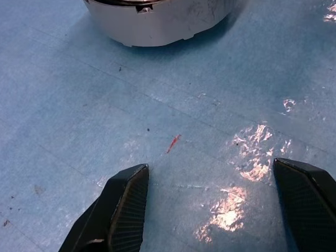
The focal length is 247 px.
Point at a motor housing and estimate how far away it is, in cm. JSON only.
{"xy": [157, 16], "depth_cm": 11.6}
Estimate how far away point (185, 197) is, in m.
0.104
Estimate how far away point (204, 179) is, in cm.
10.6
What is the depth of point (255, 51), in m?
0.131
